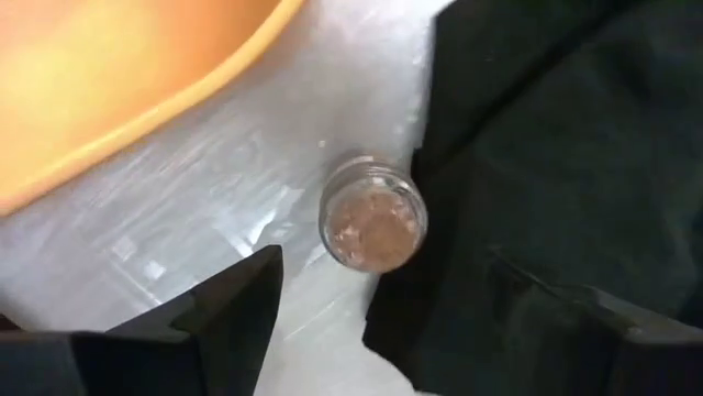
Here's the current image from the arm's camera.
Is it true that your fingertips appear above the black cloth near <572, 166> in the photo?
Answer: No.
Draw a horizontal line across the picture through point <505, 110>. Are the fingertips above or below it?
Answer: The fingertips appear below point <505, 110> in the picture.
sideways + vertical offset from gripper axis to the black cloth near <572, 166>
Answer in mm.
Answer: The in-plane displacement from the gripper axis to the black cloth near <572, 166> amounts to 76 millimetres right and 21 millimetres up.
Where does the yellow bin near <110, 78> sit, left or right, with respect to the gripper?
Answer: Confirmed: left.
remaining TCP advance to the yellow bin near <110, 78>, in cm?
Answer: About 7.6 centimetres, forward only.
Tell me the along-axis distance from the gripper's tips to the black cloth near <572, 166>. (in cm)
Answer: 3.9 centimetres or so.
